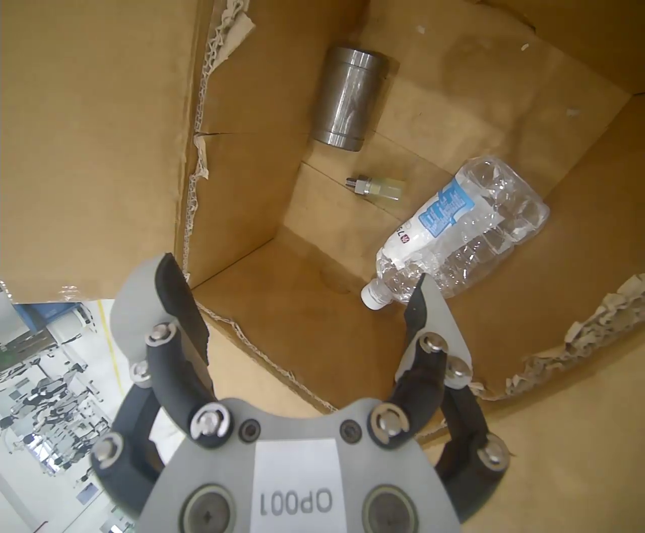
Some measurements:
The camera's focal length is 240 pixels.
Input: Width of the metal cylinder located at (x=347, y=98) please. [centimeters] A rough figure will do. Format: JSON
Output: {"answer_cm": 5}
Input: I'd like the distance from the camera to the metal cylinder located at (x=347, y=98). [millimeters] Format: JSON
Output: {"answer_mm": 192}
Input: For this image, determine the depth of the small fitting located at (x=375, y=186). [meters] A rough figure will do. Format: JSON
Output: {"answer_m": 0.24}
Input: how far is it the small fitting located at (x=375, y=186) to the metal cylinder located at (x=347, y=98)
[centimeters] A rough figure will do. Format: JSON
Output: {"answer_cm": 8}
